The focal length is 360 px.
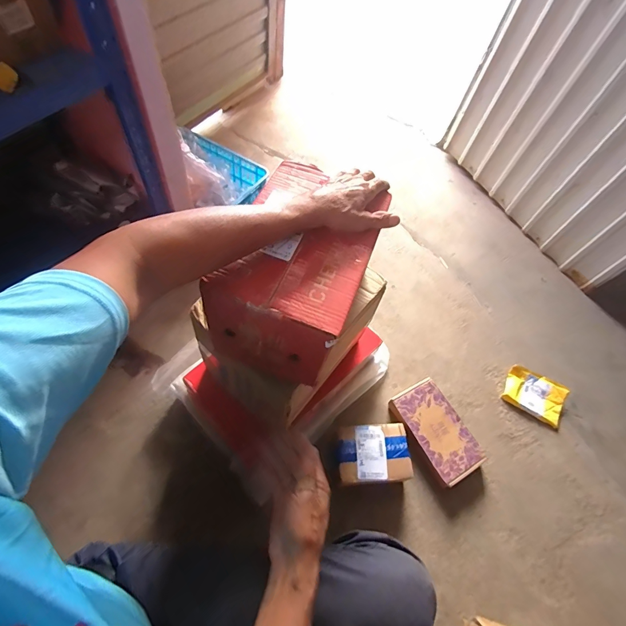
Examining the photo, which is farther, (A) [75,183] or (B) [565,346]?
(B) [565,346]

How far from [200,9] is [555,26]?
118.4 cm

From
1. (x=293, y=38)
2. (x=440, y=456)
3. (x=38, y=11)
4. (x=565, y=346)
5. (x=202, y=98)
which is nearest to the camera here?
(x=38, y=11)

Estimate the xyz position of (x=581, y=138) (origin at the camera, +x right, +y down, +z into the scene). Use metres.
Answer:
(0.870, -0.568, 1.157)

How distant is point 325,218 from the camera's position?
48.5 centimetres

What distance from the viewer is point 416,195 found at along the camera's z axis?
60.53 inches

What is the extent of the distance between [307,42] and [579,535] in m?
2.202

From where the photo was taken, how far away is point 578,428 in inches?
41.69

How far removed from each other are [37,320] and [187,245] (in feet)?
0.524

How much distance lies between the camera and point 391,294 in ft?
4.124

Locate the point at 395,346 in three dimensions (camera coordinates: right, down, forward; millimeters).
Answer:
(267, 109, 1158)

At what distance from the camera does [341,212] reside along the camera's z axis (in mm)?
488

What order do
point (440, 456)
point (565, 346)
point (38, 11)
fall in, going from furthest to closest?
point (565, 346), point (440, 456), point (38, 11)

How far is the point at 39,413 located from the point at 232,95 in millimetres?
1769

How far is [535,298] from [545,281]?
0.272 ft

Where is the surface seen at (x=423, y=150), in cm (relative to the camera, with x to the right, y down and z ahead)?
(52.3, -76.9, 168.4)

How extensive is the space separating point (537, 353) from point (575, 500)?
17.93 inches

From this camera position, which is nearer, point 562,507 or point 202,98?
point 562,507

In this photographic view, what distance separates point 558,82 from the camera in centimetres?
116.0

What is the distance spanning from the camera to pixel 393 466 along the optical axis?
89.1cm

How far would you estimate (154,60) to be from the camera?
29.04 inches

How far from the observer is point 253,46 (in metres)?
1.591

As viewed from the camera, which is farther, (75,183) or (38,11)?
(75,183)
